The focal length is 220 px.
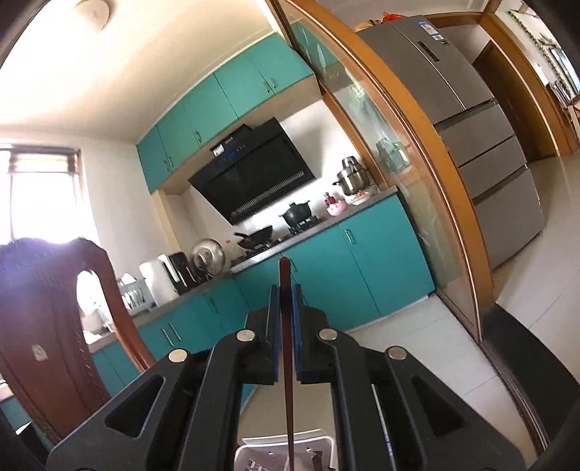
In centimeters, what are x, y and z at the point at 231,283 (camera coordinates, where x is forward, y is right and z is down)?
(154.2, -39.4, 35.0)

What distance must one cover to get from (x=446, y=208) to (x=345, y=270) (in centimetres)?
82.5

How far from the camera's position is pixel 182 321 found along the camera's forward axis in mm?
996

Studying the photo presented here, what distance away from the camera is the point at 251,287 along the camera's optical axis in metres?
1.56

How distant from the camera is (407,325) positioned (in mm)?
1145

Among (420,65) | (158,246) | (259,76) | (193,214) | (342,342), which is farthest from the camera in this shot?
(193,214)

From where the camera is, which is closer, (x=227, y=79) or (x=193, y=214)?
(x=227, y=79)

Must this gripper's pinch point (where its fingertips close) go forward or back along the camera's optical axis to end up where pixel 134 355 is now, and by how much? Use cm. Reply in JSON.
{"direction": "forward", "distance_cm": 13.4}

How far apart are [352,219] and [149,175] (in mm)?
1881

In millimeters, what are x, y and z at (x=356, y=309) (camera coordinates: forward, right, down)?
(1389, 469, 505)

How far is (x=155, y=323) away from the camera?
846 millimetres

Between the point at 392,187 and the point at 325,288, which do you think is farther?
the point at 325,288

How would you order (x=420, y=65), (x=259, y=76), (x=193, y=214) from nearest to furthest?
(x=420, y=65)
(x=259, y=76)
(x=193, y=214)

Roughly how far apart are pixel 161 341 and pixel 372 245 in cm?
127.4

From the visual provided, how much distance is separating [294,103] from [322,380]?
2.00m

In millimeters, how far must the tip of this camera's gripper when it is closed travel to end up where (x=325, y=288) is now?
1360

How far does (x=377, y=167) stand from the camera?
1517mm

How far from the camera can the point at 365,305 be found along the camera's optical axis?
4.491 ft

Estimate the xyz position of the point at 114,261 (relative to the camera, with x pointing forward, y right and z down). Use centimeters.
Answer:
(122.5, -122.2, 18.7)

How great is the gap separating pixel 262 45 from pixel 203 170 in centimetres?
123.8

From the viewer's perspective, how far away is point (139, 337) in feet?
0.95

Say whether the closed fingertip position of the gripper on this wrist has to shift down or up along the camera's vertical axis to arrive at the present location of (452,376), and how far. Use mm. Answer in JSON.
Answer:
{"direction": "down", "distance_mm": 552}

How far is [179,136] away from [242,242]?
3.684 feet

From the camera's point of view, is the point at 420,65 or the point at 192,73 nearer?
the point at 420,65

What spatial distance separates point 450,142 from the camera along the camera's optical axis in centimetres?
94.8

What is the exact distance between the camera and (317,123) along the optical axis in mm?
1816

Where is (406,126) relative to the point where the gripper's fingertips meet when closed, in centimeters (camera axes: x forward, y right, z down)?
(50.6, 42.0, -41.7)
